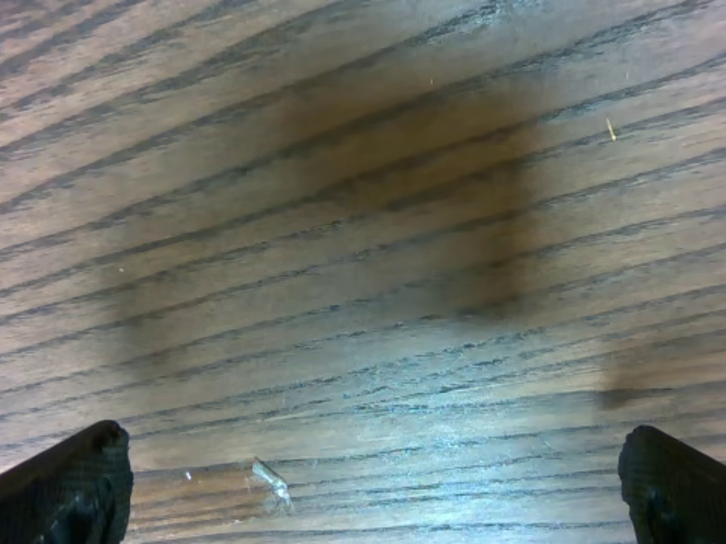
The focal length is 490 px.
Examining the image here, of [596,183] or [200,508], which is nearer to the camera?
[596,183]

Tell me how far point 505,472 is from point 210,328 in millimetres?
74

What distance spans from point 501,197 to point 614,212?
0.021 meters

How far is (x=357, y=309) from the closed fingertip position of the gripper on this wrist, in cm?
2.8

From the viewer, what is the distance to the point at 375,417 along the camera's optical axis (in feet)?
0.364

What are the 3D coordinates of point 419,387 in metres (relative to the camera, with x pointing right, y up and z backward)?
(0.013, -0.025, -0.107)

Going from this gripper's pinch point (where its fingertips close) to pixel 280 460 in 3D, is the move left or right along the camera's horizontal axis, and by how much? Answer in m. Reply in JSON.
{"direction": "left", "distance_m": 0.024}

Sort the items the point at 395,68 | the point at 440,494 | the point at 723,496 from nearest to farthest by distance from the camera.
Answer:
the point at 723,496 < the point at 395,68 < the point at 440,494

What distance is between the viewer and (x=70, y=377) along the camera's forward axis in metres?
0.117

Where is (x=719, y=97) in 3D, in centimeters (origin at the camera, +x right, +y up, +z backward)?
(6.2, 3.0, -8.1)

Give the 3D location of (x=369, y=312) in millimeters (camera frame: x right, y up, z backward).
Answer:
(2, -8, -102)

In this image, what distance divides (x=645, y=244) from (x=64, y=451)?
0.108m

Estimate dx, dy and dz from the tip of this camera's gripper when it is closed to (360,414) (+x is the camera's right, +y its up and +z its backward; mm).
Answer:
(-5, 2, -16)

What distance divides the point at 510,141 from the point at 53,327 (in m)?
0.105

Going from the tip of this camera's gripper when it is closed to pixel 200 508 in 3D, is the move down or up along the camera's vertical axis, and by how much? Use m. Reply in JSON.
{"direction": "down", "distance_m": 0.025}

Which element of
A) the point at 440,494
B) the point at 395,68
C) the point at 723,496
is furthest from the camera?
the point at 440,494

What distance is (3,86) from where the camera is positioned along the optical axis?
0.315ft

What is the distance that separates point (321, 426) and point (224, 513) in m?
0.038

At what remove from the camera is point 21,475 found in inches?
2.86

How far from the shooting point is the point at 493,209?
92 millimetres

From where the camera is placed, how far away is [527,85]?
0.278 feet

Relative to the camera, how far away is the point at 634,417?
10.3 centimetres

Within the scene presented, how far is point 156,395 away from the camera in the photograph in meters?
0.116

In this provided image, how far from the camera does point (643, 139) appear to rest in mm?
85

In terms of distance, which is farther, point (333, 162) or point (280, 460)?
point (280, 460)

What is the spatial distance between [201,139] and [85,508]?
0.068 metres
